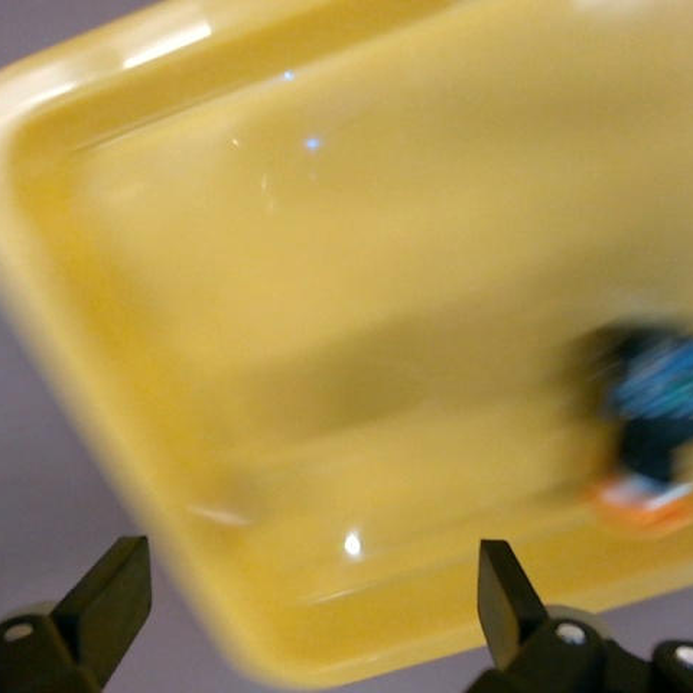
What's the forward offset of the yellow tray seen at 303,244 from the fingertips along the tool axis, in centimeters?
5
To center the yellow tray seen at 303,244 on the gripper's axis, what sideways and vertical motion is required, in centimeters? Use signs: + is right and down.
-1, -9
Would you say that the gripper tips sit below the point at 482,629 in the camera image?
no
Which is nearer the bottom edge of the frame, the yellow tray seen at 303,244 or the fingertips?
the fingertips
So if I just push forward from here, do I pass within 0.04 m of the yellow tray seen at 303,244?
no
